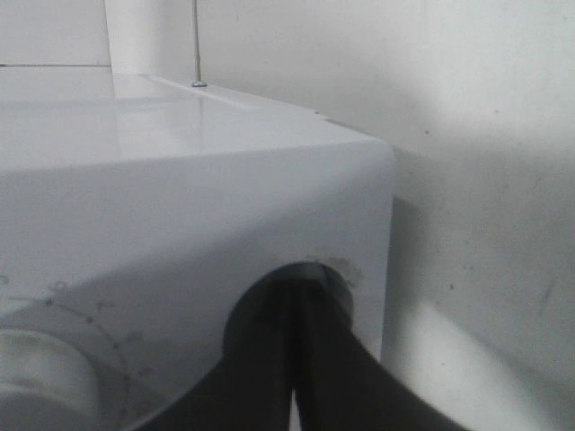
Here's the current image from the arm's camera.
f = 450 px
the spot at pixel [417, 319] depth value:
13.3cm
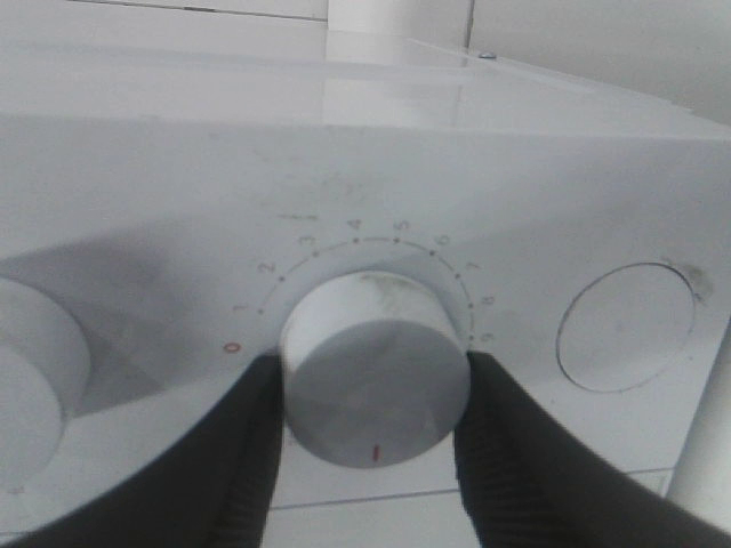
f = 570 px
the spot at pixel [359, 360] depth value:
10.4cm
